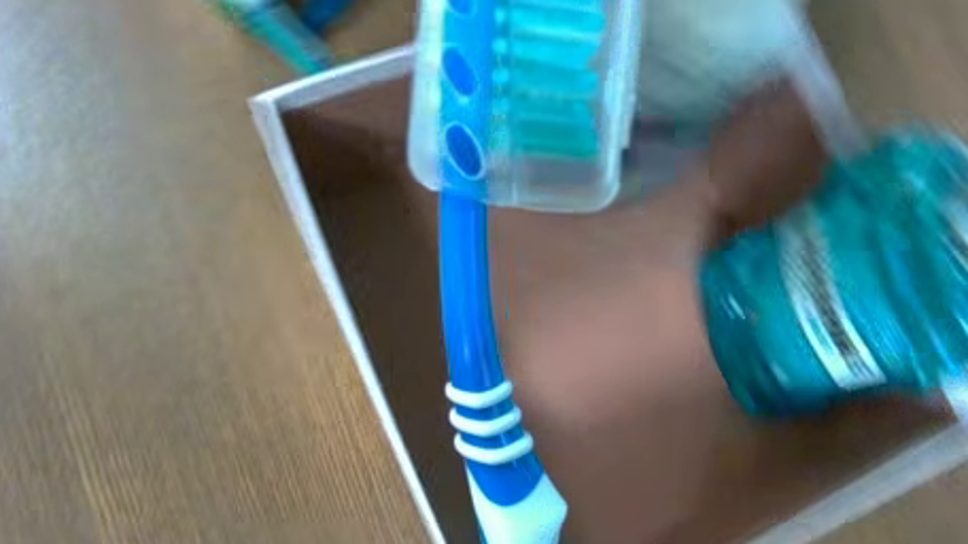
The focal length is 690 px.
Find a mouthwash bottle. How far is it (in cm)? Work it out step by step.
Pixel: (871, 296)
Edges: (921, 131), (962, 374)
Size in pixels = sqrt((962 - 921)**2 + (374 - 131)**2) = 246 px
Actual size ~ 7.3 cm
Depth = focal length * actual size / size in pixels = 690 * 7.3 / 246 = 20.5 cm
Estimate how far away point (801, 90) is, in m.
0.257
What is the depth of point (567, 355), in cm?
31.0
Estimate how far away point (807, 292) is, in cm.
24.3
